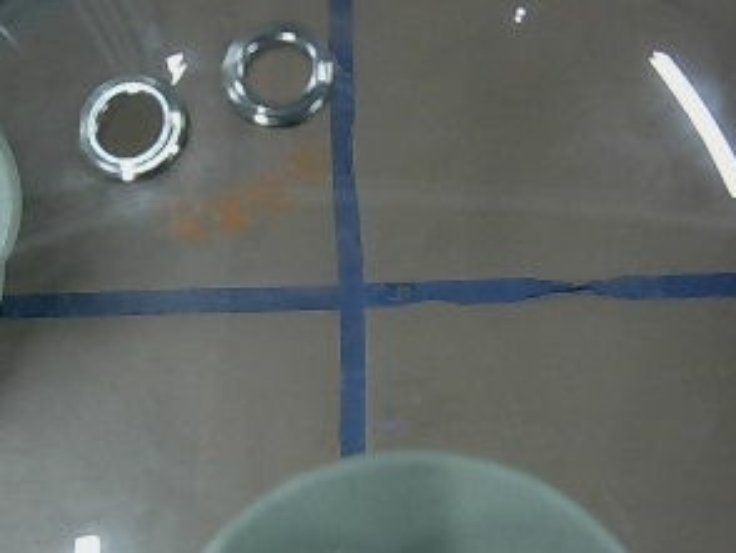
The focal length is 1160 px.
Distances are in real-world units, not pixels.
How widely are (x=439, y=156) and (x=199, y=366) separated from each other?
12.8cm

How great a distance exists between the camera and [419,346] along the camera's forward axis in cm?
47.0

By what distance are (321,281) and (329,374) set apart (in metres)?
0.038

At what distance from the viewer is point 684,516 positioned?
1.559 feet

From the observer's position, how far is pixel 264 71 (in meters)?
0.453

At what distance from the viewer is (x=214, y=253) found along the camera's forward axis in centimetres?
46.6

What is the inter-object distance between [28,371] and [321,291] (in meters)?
0.123

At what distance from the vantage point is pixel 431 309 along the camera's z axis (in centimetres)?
46.9

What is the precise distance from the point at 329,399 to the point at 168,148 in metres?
0.119

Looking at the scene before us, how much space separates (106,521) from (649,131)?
0.881ft

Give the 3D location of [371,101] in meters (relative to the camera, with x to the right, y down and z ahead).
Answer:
(0.001, -0.069, 0.460)

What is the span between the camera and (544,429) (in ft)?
1.550

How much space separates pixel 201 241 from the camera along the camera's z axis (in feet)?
1.528

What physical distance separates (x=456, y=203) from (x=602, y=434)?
0.362ft

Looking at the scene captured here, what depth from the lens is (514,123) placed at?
461 mm

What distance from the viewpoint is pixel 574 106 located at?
46.0 cm

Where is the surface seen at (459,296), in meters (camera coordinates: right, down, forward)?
(0.037, 0.008, 0.469)

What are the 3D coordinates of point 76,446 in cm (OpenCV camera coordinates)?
(-11.9, 7.0, 47.0)
